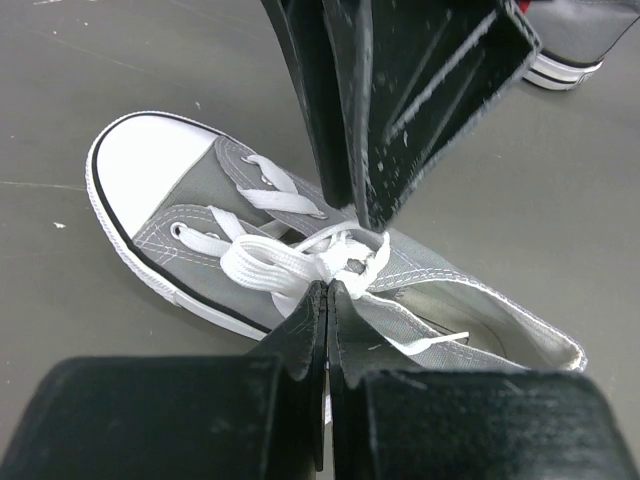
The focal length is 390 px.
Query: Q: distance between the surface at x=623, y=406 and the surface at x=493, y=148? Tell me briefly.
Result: It comes to 18.0 centimetres.
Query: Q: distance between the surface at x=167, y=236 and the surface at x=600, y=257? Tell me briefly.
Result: It comes to 27.1 centimetres.
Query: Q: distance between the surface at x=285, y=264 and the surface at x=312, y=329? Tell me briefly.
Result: It comes to 5.2 centimetres.
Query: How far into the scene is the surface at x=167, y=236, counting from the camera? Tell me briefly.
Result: About 18.8 centimetres.
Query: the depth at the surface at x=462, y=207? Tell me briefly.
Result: The surface at x=462, y=207 sits about 26.0 centimetres away.
